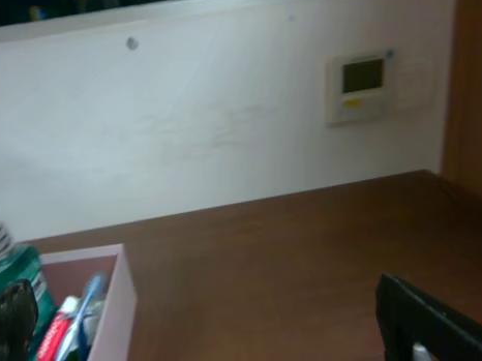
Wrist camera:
side shift to align with the teal mouthwash bottle at (11, 259) = Left by 203 mm
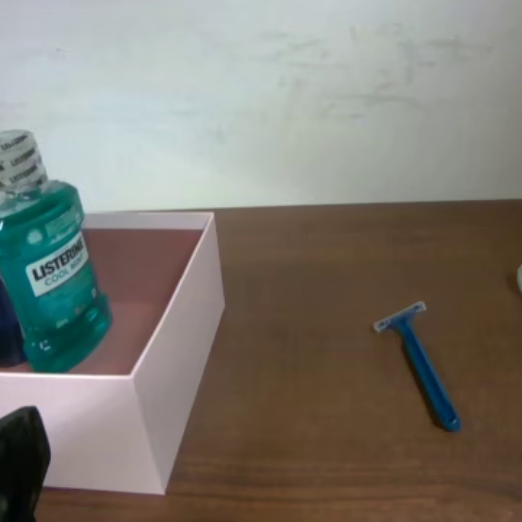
side shift to align with the teal mouthwash bottle at (31, 234) = Left by 157 mm
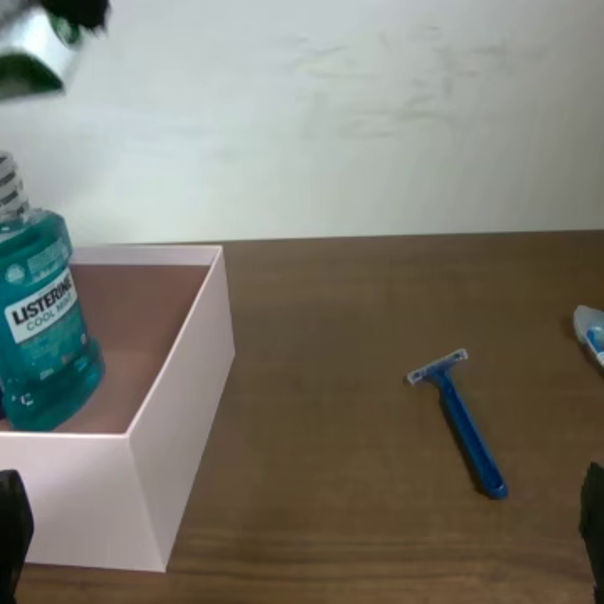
side shift to align with the teal mouthwash bottle at (10, 270) = Left by 157 mm
